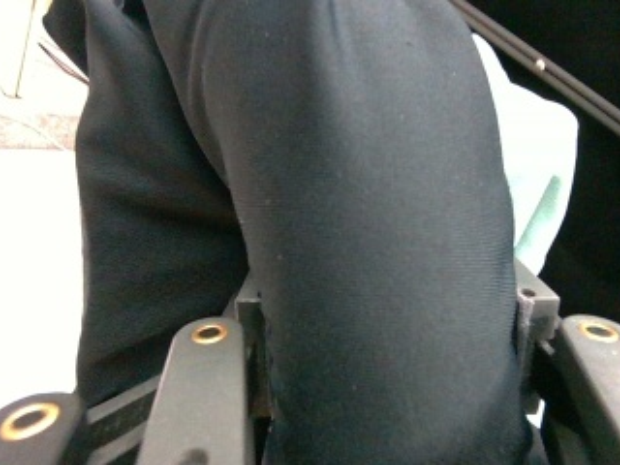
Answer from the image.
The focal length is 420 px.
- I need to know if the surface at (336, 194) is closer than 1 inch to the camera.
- no
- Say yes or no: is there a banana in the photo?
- No, there isn't.
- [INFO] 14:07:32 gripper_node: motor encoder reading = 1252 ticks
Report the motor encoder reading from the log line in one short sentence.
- The motor encoder reading is 1252 ticks.
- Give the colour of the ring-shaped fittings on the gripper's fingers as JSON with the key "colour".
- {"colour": "gold"}
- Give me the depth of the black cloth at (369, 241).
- roughly 2.4 inches
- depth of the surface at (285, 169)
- roughly 2.5 inches
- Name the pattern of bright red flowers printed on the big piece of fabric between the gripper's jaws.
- It's plain dark fabric, without flowers.
